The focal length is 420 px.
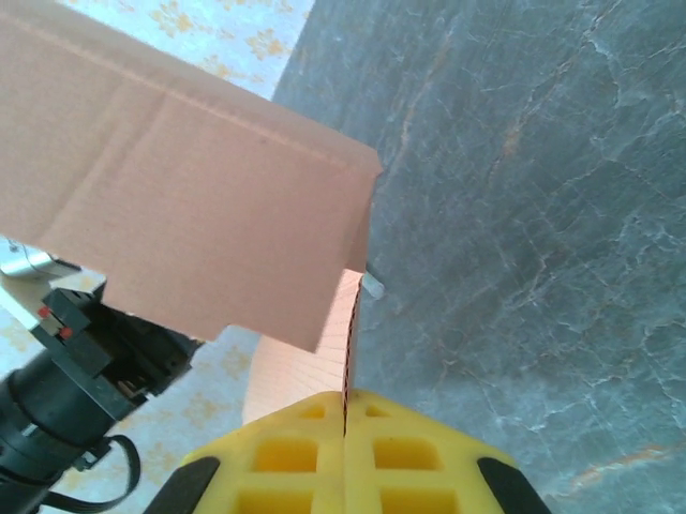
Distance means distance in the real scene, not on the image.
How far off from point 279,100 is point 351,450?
652mm

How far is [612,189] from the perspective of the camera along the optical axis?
0.626 feet

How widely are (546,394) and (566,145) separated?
13.0 cm

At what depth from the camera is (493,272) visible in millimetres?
253

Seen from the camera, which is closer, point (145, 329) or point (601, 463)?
point (601, 463)

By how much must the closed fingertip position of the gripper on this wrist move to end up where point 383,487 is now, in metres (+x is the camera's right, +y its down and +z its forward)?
(0.005, -0.003, -0.036)

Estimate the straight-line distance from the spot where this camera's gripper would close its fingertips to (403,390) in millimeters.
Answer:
257

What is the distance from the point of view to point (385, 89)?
37.0cm

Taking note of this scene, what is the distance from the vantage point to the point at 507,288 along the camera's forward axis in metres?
0.244

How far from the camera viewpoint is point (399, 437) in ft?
0.232

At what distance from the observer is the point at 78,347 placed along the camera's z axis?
0.192 m

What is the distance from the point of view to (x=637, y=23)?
0.183 meters

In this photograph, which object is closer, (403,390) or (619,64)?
(619,64)

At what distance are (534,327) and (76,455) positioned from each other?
9.89 inches

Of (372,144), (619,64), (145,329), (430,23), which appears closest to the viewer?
(619,64)

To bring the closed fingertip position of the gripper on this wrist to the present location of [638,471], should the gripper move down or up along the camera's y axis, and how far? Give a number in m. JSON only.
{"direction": "down", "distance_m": 0.059}

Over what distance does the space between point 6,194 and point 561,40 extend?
0.245m

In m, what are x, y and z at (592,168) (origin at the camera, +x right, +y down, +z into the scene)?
(0.118, -0.041, 0.200)

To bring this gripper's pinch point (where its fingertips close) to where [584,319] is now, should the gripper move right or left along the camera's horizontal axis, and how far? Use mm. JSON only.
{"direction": "right", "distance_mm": 114}

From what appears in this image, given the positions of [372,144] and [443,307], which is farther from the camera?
[372,144]

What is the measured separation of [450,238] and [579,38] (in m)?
0.135

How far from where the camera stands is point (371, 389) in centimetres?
37.8

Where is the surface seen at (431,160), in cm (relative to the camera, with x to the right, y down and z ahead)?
(6.2, -6.9, 30.9)

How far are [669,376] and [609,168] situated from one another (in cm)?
9.3

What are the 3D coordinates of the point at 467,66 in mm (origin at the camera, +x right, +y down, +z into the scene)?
(80, -125, 278)

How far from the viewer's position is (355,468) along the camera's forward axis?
0.061m

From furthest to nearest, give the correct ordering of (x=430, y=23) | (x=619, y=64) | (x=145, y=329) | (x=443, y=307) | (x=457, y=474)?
(x=430, y=23) → (x=443, y=307) → (x=145, y=329) → (x=619, y=64) → (x=457, y=474)
